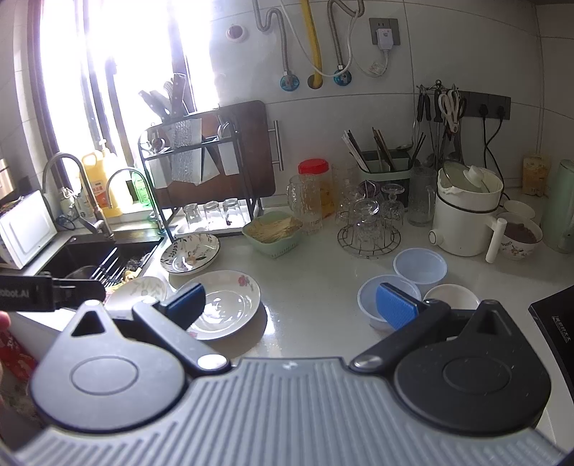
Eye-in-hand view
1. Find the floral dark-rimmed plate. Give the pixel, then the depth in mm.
column 190, row 253, 742 mm
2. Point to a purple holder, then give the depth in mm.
not in this picture
